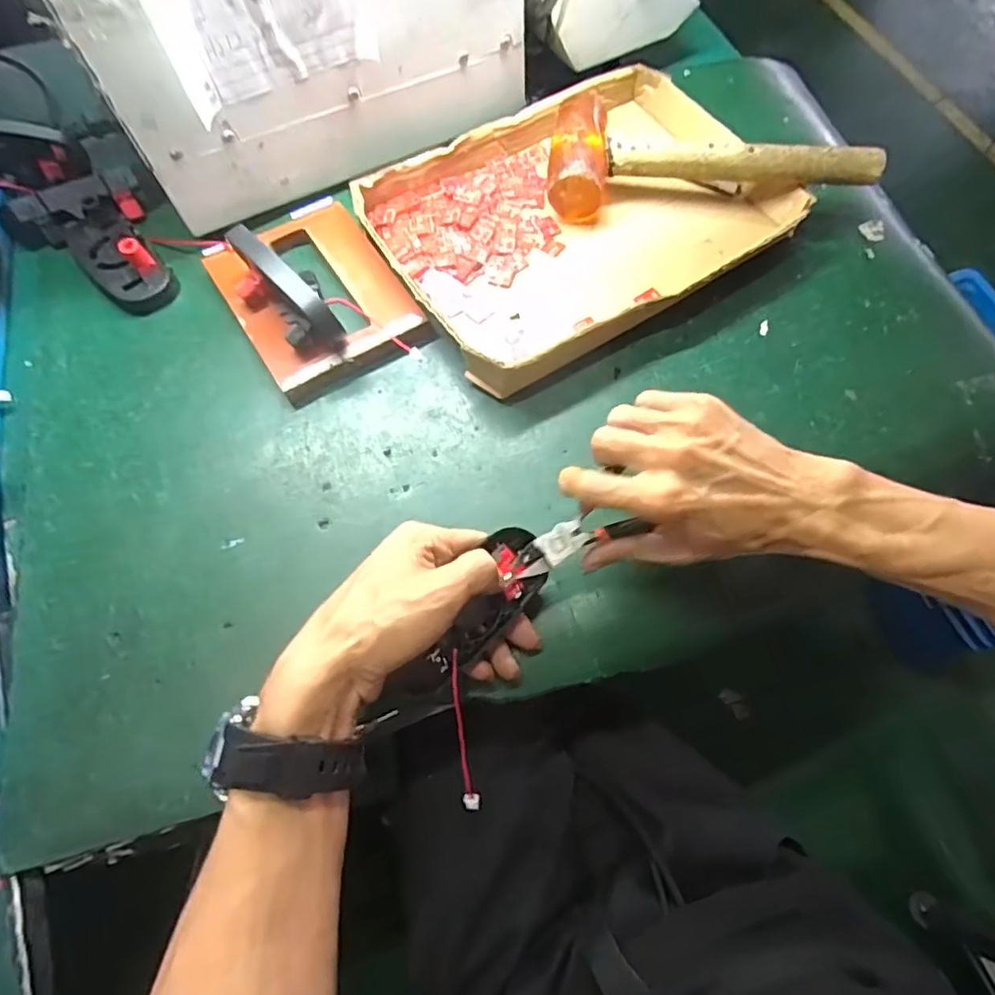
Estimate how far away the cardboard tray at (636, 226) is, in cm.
51.5
